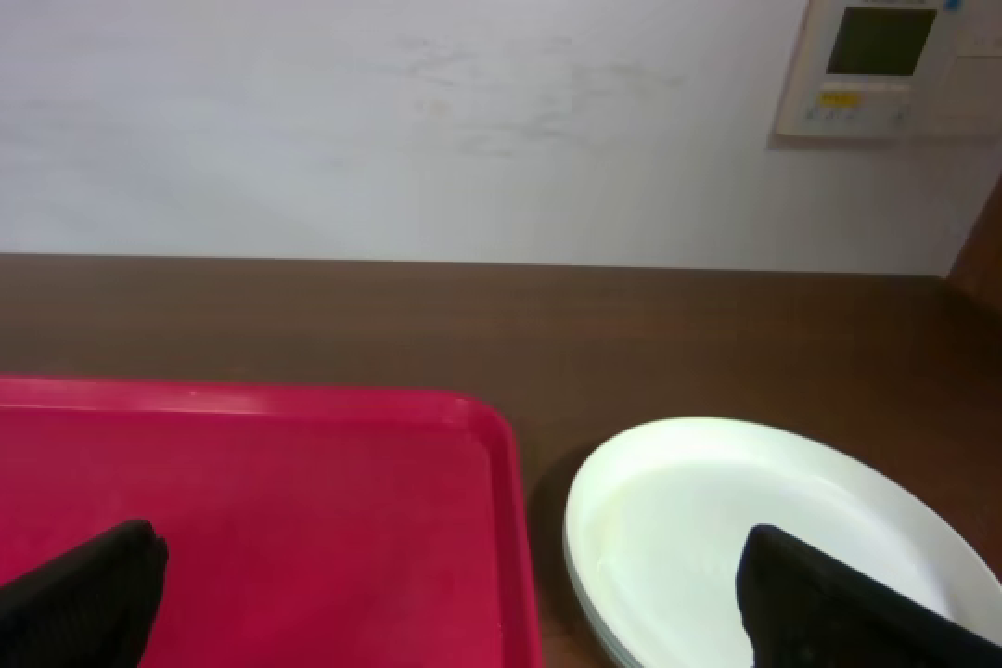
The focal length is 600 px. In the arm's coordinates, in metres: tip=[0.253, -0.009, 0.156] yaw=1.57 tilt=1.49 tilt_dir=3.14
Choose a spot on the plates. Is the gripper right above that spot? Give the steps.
Plates: pixel (676, 529)
Spot straight below the gripper: below the picture
Gap right in the picture ≈ 0.121 m
Gap up in the picture ≈ 0.153 m
Picture right, in the arm's axes = (cos(yaw), sin(yaw)) = (cos(1.57), sin(1.57)) = (0.001, 1.000)
Picture up, in the arm's axes = (-sin(yaw), cos(yaw)) = (-1.000, 0.001)
Move = gap right × picture right + gap up × picture up = 0.121 × (0.001, 1.000) + 0.153 × (-1.000, 0.001) = (-0.153, 0.121) m
Target = tip + move = (0.253, -0.009) + (-0.153, 0.121) = (0.100, 0.112) m
Distance to move = √((-0.153)² + 0.121²) = 0.195 m
Lined up (within 0.02 m)? 0.195 ≥ 0.02, so no
